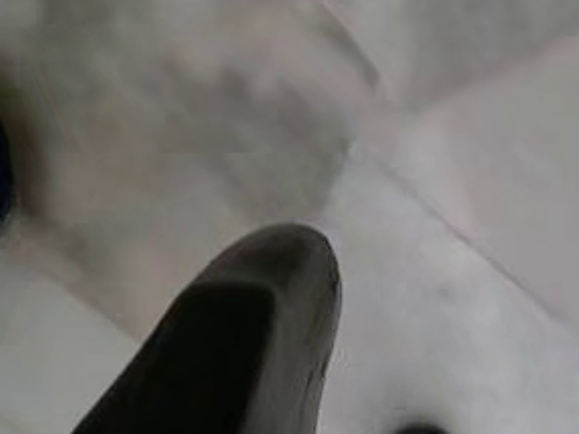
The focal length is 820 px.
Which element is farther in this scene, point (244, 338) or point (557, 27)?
point (557, 27)

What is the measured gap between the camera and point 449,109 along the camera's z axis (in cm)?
64.3

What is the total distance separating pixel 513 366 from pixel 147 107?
36.4 centimetres

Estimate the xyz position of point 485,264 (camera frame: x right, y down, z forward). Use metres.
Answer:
(0.155, 0.037, 0.628)

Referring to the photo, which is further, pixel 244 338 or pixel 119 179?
pixel 119 179

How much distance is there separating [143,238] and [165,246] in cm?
2.0

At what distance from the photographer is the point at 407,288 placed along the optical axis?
63.9 centimetres

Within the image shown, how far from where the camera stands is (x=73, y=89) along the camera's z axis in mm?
709

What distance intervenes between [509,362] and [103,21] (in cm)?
43.6

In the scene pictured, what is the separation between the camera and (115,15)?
70.6 cm

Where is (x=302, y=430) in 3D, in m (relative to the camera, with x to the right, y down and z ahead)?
(0.001, 0.021, 0.078)

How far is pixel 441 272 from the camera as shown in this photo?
2.081ft

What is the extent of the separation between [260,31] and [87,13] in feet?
0.49

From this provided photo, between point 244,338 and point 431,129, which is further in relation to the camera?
point 431,129

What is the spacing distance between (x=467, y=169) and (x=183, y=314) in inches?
23.03

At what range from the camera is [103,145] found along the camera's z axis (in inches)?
27.51

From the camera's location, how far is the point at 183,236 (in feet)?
2.23

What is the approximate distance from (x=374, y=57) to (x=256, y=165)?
130 mm

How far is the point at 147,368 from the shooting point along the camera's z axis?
6.8 cm

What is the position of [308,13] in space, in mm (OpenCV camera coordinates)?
(17, -166, 672)

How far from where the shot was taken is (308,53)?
669mm
